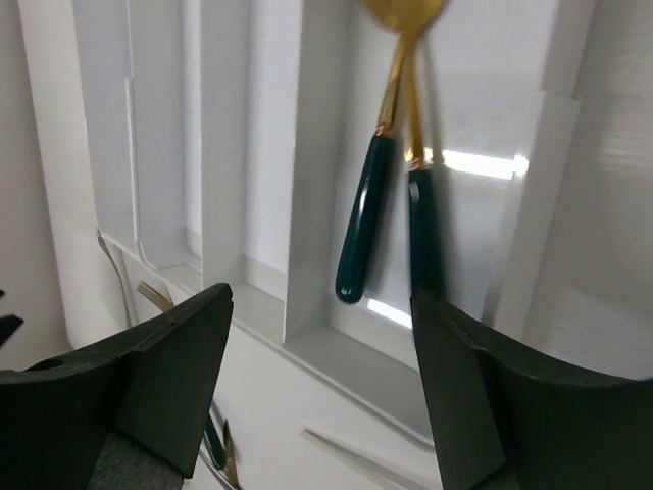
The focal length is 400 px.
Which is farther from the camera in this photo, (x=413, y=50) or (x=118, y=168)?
(x=118, y=168)

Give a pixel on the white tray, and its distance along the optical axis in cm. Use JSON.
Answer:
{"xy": [275, 123], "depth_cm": 23.4}

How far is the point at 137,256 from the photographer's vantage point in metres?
0.325

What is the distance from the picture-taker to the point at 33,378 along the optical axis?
0.062m

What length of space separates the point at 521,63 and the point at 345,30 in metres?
0.085

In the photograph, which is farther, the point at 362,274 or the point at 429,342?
the point at 362,274

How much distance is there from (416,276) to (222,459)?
0.997 feet

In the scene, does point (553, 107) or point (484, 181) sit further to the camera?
point (484, 181)

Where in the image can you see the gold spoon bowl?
(403,10)

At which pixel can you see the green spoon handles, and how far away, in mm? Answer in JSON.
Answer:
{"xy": [362, 235], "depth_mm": 188}

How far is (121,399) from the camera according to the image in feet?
0.246

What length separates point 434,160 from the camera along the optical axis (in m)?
0.170

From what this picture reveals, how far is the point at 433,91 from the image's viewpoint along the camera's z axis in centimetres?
16.5

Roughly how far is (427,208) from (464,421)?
9.5 cm

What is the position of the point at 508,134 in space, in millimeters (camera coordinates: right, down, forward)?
(64, -40, 148)

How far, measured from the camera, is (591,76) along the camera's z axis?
13.2cm

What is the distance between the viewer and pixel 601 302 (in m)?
0.142

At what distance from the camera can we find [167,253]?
1.039 feet

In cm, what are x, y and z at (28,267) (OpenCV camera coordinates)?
(-53.4, 4.5, 68.7)

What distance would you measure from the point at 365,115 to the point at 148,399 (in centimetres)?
15.0
